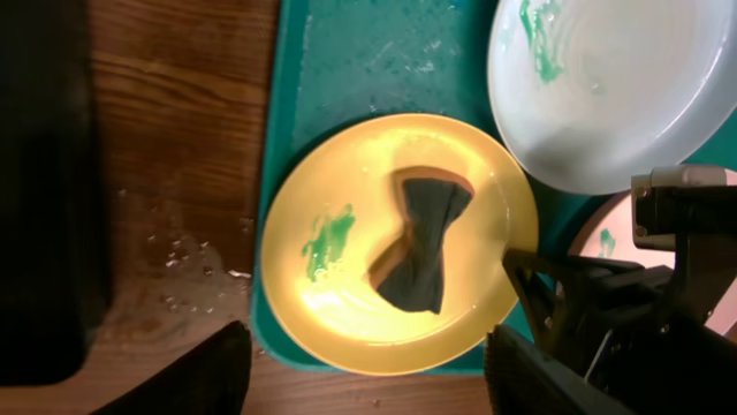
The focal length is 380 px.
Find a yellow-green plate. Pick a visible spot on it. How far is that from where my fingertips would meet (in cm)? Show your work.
Where the fingertips would meet: pixel (366, 341), depth ≈ 9.5 cm
Yellow-green plate: pixel (334, 223), depth ≈ 25.1 cm
Forward = object depth − fingertip depth = 25.1 − 9.5 = 15.6 cm
Right of the fingertips ≈ -2.3 cm
Down from the fingertips ≈ -2.4 cm
Distance = √(forward² + right² + down²) = √(15.6² + (-2.3)² + (-2.4)²) = 16.0 cm
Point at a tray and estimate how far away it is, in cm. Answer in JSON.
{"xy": [377, 58], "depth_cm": 22.5}
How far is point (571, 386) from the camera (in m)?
0.063
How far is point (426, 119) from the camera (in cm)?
23.0
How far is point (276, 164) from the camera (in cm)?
23.0
